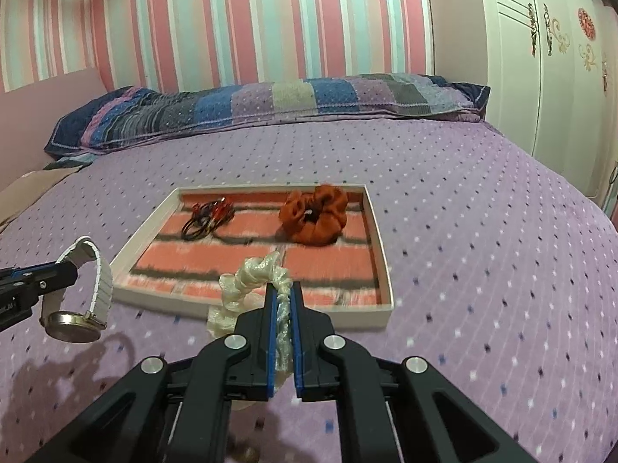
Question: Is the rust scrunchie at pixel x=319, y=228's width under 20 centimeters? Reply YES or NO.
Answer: YES.

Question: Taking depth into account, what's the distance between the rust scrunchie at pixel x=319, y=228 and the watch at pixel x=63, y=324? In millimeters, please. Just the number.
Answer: 292

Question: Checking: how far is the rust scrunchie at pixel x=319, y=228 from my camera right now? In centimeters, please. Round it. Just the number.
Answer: 33

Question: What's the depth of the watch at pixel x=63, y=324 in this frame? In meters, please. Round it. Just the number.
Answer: 0.12

